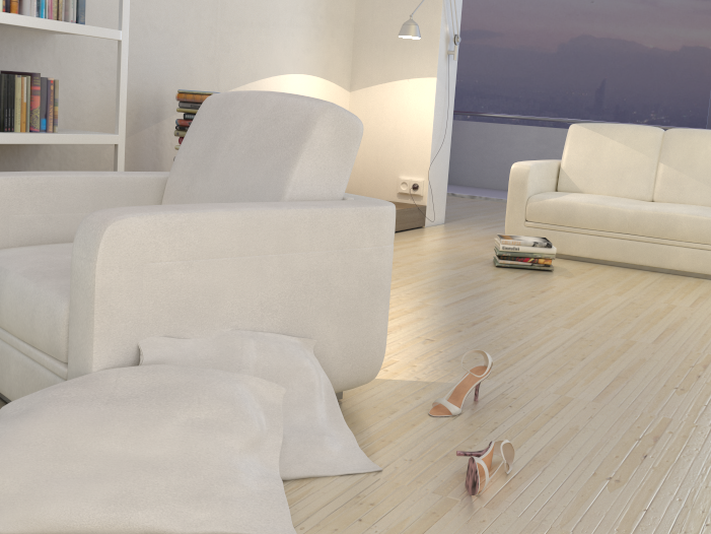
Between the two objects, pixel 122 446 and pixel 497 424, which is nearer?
pixel 122 446

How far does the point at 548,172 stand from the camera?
19.3 ft

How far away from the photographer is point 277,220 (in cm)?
218

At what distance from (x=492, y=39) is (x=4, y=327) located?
1147cm

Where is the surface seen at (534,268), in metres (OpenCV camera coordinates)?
(1.01, 0.01, 5.03)

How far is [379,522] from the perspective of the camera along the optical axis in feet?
6.09

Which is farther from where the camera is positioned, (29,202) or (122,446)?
(29,202)

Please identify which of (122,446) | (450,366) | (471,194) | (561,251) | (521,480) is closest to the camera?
(122,446)

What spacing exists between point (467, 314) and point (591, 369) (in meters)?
0.82

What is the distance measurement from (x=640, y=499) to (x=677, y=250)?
3415 mm

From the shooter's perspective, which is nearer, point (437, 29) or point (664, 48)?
point (437, 29)

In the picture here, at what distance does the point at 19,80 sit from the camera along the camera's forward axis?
369cm

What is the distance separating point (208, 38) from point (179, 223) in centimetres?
351

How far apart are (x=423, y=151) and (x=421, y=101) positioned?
367 mm

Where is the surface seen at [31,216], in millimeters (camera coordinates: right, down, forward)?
(-916, -144, 2596)

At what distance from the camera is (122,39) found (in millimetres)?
4054

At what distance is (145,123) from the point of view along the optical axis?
4915 mm

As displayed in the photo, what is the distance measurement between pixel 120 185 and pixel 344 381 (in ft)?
3.05

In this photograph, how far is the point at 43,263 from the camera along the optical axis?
230cm

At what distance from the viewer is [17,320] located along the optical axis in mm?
2210

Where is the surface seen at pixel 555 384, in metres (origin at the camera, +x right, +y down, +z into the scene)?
(0.64, 0.38, 2.88)

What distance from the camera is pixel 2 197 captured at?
253cm

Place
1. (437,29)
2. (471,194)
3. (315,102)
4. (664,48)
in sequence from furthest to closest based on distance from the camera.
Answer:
(664,48) → (471,194) → (437,29) → (315,102)
